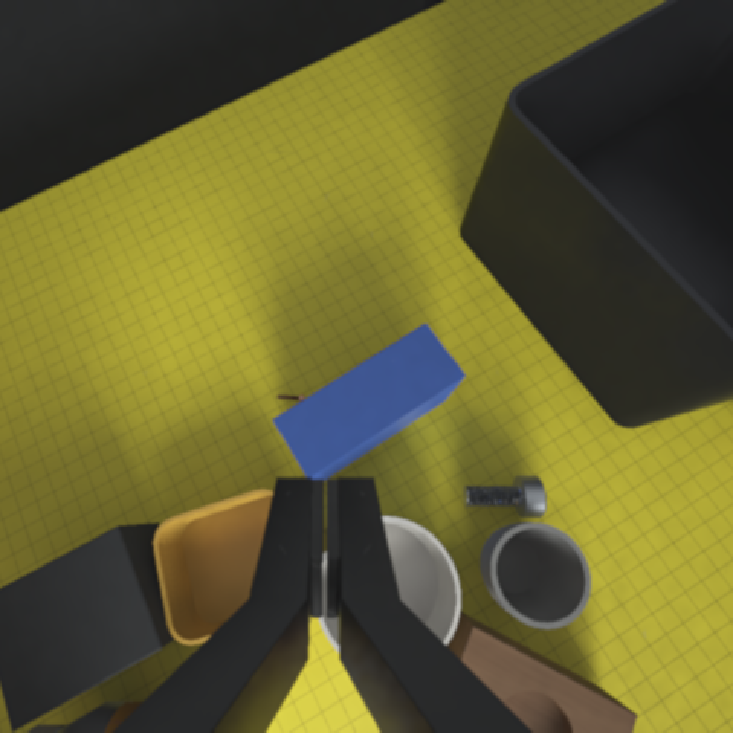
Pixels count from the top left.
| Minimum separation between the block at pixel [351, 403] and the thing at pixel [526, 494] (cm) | 5 |
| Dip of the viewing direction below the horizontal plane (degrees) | 73 |
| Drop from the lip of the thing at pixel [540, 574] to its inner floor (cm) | 4 |
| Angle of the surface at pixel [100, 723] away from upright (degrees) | 28 |
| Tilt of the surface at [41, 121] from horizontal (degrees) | 90 |
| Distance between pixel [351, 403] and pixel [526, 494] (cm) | 11 |
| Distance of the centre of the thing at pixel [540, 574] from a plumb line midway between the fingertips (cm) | 10 |
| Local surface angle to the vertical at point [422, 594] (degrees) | 90 |
